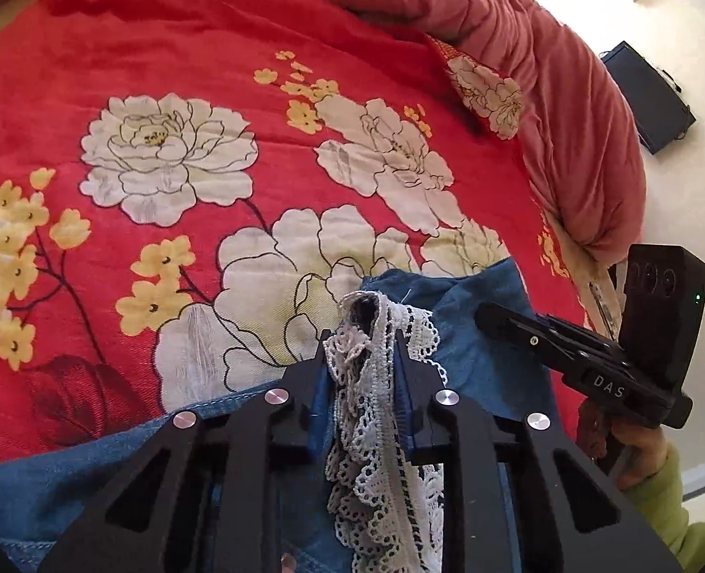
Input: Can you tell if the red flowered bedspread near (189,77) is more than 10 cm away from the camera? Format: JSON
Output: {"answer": true}
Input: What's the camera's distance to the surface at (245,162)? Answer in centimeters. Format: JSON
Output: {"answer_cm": 15.4}
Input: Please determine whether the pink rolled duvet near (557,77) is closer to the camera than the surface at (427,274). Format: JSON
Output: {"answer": false}
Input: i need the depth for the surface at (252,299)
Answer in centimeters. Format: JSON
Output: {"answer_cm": 12.4}
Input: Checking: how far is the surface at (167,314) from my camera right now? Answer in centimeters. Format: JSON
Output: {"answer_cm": 10.0}
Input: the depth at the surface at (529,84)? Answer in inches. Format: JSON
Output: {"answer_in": 16.1}
